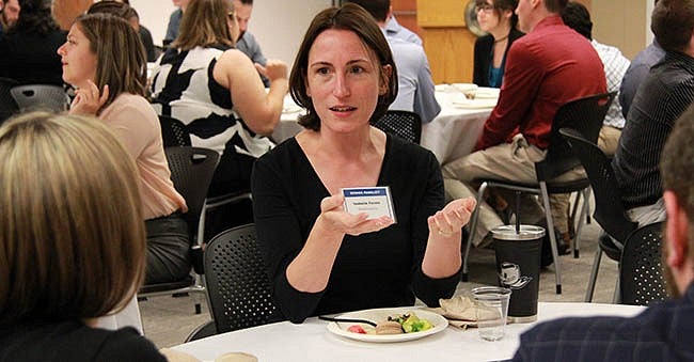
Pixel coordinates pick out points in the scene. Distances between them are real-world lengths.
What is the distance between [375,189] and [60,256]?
3.22ft

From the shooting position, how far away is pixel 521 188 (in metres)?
5.23

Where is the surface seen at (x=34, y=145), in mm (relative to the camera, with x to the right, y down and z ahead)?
(-411, -46, 1365)

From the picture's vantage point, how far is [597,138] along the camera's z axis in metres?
5.18

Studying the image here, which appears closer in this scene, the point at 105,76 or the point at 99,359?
the point at 99,359

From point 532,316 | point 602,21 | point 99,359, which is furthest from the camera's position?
point 602,21

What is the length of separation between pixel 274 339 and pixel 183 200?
6.13 ft

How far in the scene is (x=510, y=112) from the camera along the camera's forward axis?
17.5 feet

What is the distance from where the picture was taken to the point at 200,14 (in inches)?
204

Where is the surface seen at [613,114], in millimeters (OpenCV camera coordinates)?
(1495, -372, 5820)

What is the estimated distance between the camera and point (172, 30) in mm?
8336

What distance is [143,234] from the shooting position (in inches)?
56.1

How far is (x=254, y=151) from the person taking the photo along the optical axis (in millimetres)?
5293

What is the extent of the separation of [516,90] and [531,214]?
0.81 m

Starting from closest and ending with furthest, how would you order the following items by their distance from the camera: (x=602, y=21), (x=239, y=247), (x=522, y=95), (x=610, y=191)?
(x=239, y=247) → (x=610, y=191) → (x=522, y=95) → (x=602, y=21)

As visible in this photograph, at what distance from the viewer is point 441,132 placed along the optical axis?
5535mm

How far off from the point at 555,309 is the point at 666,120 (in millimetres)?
1688

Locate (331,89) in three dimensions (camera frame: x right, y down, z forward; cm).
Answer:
(-4, -24, 269)

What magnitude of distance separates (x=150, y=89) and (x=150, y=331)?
4.44ft

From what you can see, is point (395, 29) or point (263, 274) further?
point (395, 29)

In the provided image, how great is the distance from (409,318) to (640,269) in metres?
0.84

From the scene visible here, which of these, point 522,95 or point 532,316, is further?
point 522,95

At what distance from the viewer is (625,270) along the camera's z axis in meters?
2.71
